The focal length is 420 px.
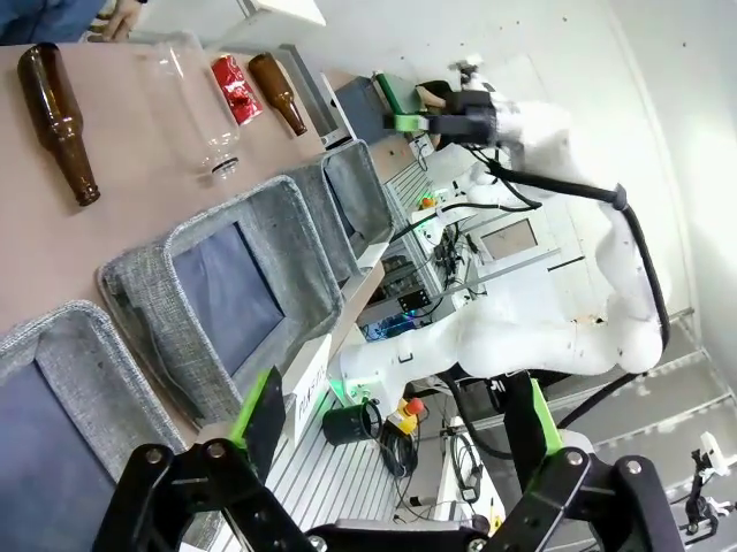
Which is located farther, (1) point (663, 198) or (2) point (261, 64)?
(1) point (663, 198)

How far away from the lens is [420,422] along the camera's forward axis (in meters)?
1.262

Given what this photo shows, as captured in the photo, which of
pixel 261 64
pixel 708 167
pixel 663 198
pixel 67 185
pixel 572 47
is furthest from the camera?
pixel 663 198

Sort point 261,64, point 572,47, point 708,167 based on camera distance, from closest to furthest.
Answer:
1. point 261,64
2. point 708,167
3. point 572,47

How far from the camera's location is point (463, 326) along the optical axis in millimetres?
875

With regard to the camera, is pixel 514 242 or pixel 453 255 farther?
pixel 514 242

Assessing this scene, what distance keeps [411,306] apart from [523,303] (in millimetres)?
574

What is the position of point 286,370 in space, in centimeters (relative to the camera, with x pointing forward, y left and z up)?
(52.7, 10.7, -11.5)

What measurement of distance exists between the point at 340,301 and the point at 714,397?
3.300 meters

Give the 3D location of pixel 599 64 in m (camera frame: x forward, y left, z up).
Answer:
(2.468, -1.709, 1.610)

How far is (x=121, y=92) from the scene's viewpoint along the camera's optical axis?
449mm

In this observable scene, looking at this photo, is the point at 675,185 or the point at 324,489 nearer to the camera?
the point at 324,489

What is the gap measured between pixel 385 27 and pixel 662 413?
366.2cm

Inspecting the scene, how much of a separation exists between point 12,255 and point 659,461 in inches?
131.30

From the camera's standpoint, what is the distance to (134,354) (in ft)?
1.254

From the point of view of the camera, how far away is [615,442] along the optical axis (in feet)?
8.670

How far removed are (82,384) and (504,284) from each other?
6.307ft

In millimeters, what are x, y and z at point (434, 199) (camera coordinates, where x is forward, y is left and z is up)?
(2354, -381, 476)

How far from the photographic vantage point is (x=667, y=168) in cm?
263.3

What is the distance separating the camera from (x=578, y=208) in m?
2.809

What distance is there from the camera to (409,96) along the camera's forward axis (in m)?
2.104

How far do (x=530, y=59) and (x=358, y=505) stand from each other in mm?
3024

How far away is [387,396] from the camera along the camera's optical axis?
3.130 ft
